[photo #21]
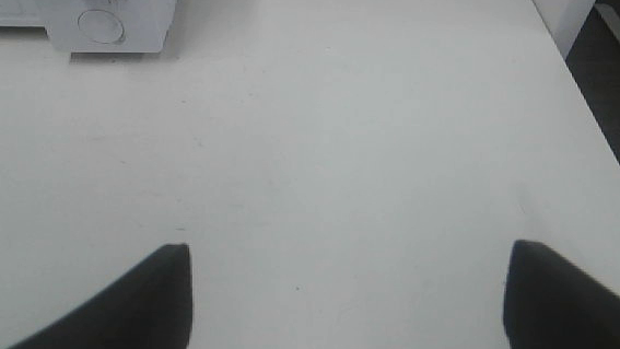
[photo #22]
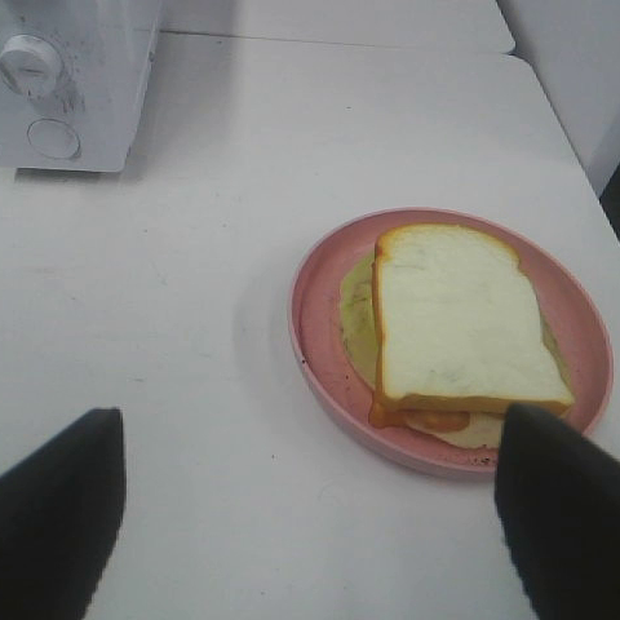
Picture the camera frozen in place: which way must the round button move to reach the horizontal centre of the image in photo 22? Right
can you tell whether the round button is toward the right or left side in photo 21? Left
